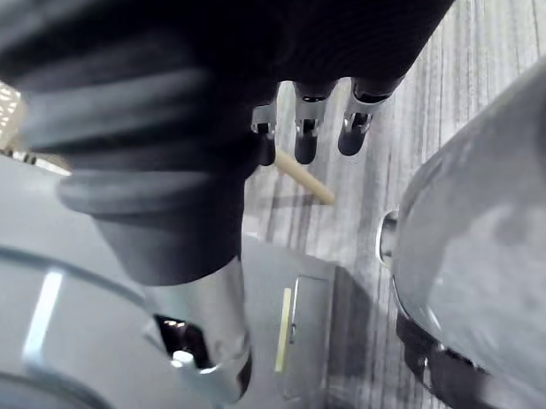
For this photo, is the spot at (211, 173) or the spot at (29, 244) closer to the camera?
spot at (211, 173)
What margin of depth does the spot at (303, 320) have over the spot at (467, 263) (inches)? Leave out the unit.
11.5
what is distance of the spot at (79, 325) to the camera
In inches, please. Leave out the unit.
6.6
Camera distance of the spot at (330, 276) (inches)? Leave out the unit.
16.5
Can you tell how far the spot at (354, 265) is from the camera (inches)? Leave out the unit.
17.5
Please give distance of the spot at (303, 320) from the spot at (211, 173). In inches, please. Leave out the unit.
13.9
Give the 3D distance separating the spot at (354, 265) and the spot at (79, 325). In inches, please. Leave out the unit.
15.0
